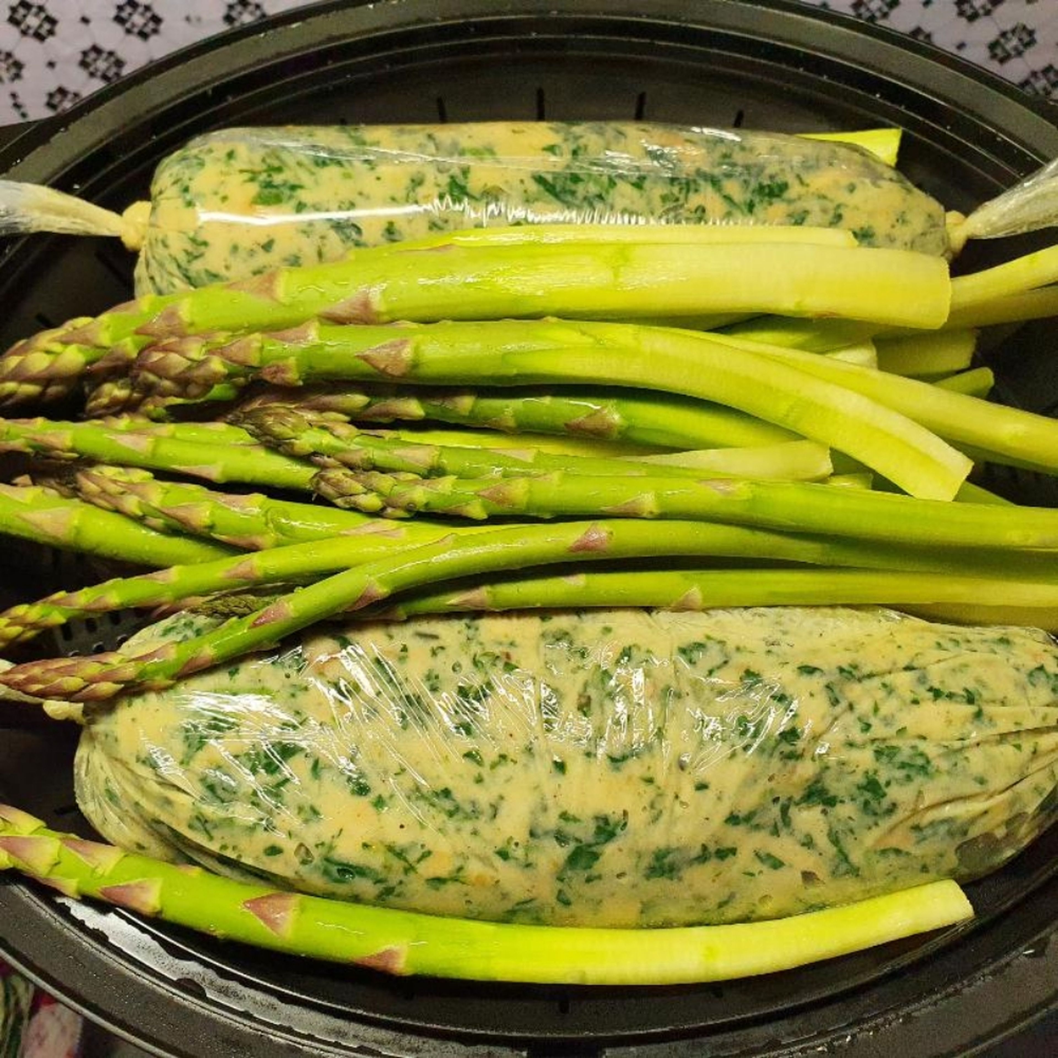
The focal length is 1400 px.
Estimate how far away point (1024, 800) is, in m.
0.302
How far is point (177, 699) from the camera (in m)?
0.297
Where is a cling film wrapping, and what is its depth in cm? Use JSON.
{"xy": [499, 185], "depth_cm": 33.4}
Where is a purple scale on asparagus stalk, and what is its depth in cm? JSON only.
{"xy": [94, 854], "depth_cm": 29.4}
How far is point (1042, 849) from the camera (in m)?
0.313
